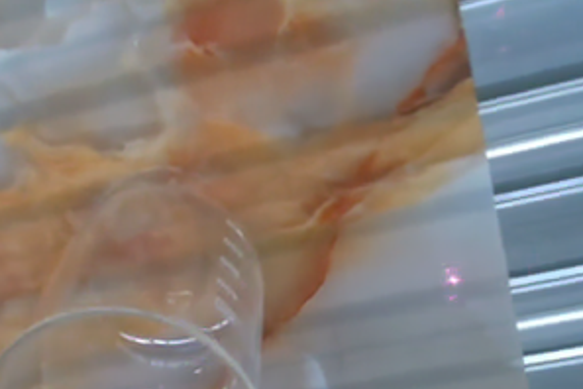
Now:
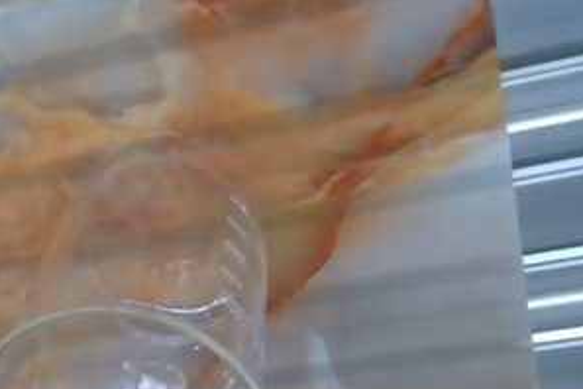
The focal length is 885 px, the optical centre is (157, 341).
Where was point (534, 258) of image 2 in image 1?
[522, 280]
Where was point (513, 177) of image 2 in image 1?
[495, 200]
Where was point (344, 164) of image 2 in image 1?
[333, 191]
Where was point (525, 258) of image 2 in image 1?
[511, 279]
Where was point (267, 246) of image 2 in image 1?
[263, 271]
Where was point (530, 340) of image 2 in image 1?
[521, 361]
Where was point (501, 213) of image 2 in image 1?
[485, 233]
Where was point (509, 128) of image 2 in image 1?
[489, 153]
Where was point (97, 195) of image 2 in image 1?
[100, 226]
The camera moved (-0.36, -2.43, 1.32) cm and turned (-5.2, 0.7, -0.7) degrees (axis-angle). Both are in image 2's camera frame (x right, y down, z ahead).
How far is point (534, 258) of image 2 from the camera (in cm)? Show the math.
In image 1: (522, 280)
Lens distortion: small
With the camera's turn undone = (522, 280) rotated by (5.2, -0.7, 0.7) degrees = (514, 204)
Parallax in y = 204 - 258 = -54 px
Pixels from centre = 204 - 341 = -137 px
Depth = (focal length · move down - pixels from centre · move ahead) / parallax = (885 · (-2.43) - (-137) · 1.32) / (-54) = (-2150.55 - (-180.84)) / (-54) = -1969.71 / (-54) = 36.5 cm
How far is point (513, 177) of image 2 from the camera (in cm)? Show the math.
In image 1: (495, 200)
Lens distortion: small
With the camera's turn undone = (495, 200) rotated by (5.2, -0.7, 0.7) degrees = (491, 121)
Parallax in y = 121 - 177 = -56 px
Pixels from centre = 121 - 341 = -220 px
Depth = (focal length · move down - pixels from centre · move ahead) / parallax = (885 · (-2.43) - (-220) · 1.32) / (-56) = (-2150.55 - (-290.4)) / (-56) = -1860.15 / (-56) = 33.2 cm
